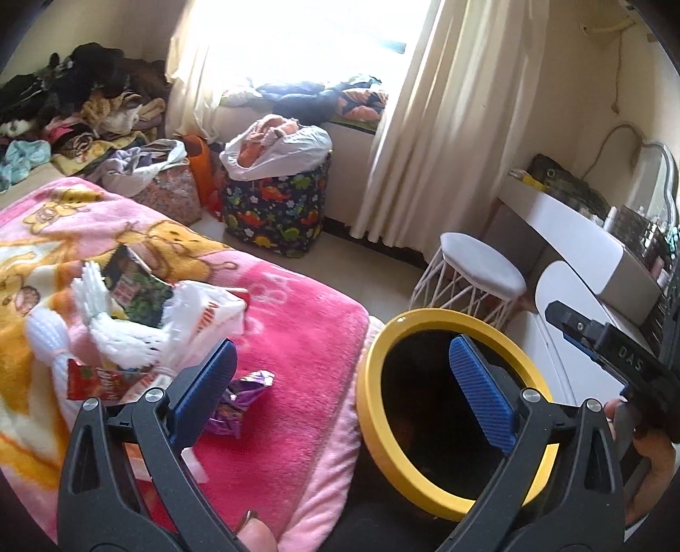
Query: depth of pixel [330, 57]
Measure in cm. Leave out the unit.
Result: 130.1
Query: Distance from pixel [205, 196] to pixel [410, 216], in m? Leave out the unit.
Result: 1.209
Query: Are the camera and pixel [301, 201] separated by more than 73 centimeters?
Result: yes
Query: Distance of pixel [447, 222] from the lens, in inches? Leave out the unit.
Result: 49.4
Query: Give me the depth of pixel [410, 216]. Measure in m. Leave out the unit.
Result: 1.289
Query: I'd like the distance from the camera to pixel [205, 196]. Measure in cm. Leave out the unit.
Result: 141.4
